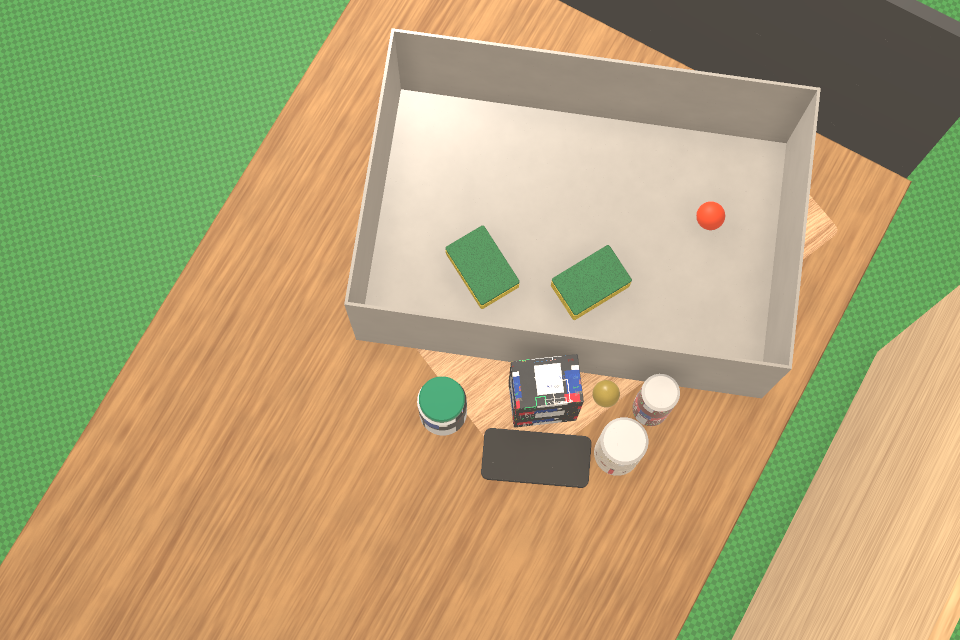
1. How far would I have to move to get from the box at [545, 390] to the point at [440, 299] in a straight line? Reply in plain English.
The segment joining the box at [545, 390] and the point at [440, 299] has a length of 0.27 meters.
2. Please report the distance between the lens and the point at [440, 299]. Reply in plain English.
Measured from the camera, the point at [440, 299] is 2.30 meters away.
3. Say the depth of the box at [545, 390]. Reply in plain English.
Relative to the camera, the box at [545, 390] sits at a depth of 2.11 meters.
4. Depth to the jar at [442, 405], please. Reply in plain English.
The camera is separated from the jar at [442, 405] by 2.15 meters.
